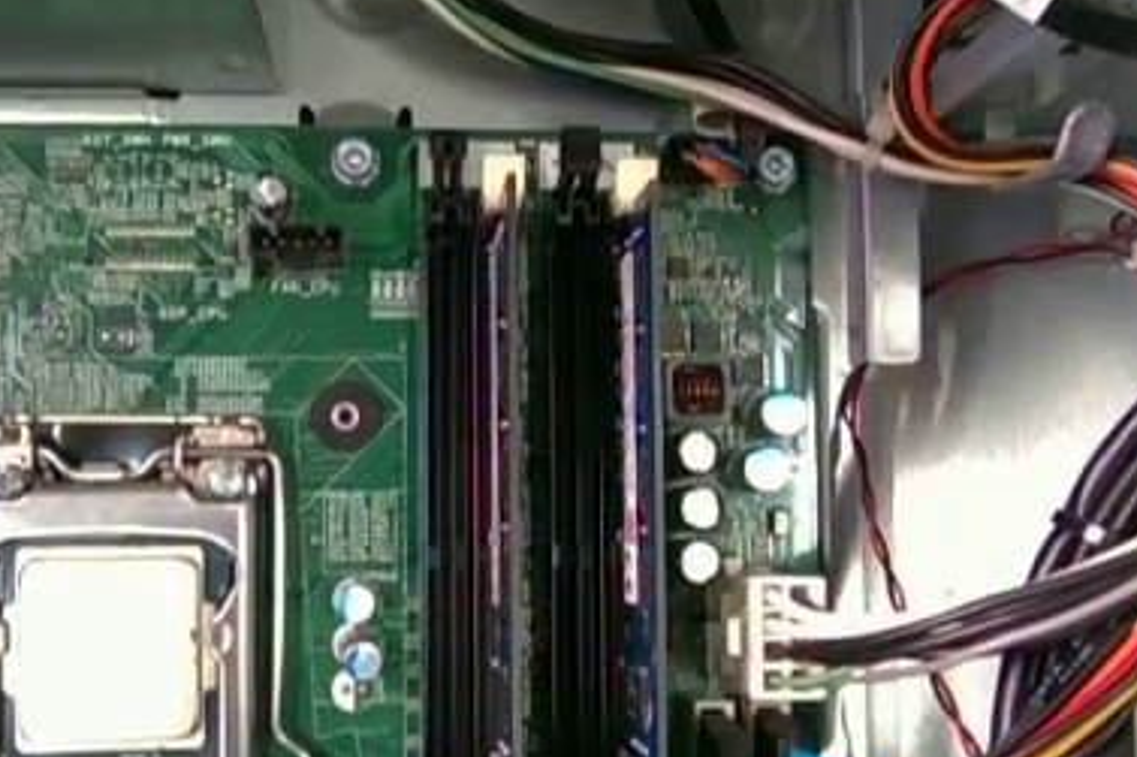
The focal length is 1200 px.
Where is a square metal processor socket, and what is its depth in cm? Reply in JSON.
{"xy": [104, 677], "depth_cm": 19.1}
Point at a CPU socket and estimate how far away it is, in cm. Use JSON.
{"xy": [125, 613], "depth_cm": 19.2}
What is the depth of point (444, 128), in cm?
21.4
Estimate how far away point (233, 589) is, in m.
0.194
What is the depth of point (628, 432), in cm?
18.5
